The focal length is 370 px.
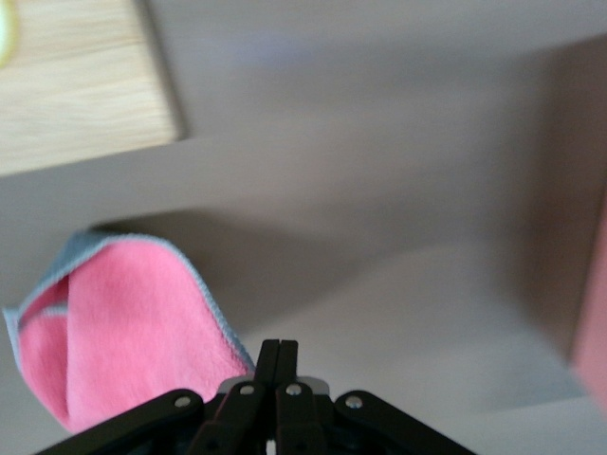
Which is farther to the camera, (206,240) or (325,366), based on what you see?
(325,366)

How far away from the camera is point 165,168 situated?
0.234 m

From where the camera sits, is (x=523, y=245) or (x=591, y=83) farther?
(x=523, y=245)

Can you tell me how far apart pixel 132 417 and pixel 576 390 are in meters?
0.422

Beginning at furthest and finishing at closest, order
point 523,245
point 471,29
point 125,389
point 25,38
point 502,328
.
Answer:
point 502,328 > point 523,245 > point 125,389 > point 471,29 > point 25,38

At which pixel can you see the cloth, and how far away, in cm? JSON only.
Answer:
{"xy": [132, 332], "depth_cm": 24.9}

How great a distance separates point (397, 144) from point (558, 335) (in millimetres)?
240

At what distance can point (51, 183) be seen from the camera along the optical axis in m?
0.233

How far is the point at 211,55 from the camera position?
20.6cm

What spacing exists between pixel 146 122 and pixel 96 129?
0.096 ft

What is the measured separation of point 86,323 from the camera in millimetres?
246

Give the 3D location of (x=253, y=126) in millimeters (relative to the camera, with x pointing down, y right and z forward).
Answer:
(-63, -32, 226)

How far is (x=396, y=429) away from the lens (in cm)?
9.7

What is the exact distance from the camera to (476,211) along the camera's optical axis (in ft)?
0.864

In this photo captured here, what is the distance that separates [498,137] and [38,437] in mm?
465

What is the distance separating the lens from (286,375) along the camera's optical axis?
129mm

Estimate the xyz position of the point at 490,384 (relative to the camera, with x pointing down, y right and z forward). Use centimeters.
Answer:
(14.9, 17.7, 34.9)

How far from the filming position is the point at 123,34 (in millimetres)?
189
